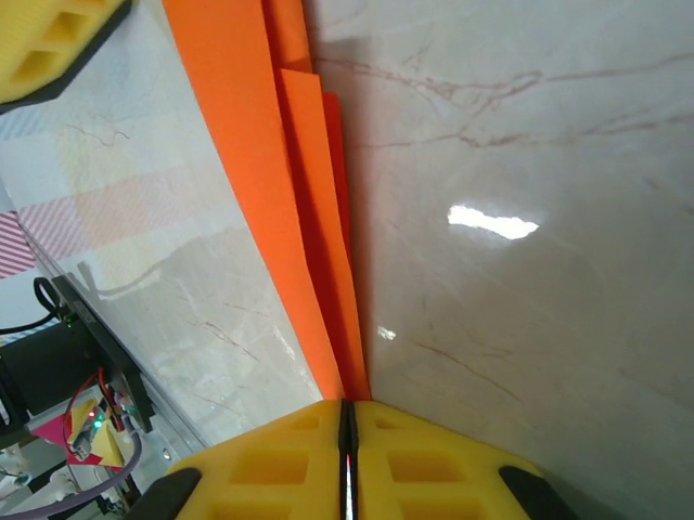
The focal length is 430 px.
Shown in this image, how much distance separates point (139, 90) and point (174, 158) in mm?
21

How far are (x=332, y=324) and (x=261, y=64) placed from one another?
1.81 inches

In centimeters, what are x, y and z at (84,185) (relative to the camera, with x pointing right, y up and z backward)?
(-12.6, 3.7, -20.6)

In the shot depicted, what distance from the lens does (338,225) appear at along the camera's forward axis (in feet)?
0.227

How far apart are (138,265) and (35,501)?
1.208 meters

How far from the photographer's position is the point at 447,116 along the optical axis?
5.2 centimetres

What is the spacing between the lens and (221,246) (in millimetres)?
115

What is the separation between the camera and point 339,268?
2.89 inches

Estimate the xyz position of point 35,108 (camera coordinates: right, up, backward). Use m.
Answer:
(-0.161, 0.080, -0.222)

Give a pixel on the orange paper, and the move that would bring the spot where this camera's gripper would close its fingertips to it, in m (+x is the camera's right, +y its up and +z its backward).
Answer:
(294,217), offset (-0.010, 0.043, 0.018)

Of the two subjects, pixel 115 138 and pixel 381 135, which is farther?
pixel 115 138

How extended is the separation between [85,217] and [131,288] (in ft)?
0.179

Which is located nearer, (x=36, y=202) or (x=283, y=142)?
(x=283, y=142)

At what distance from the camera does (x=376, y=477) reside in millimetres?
60

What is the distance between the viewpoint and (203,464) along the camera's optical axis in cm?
6.4

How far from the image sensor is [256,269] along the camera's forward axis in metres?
0.105

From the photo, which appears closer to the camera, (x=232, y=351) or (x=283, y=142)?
(x=283, y=142)

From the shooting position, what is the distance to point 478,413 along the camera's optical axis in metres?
0.068
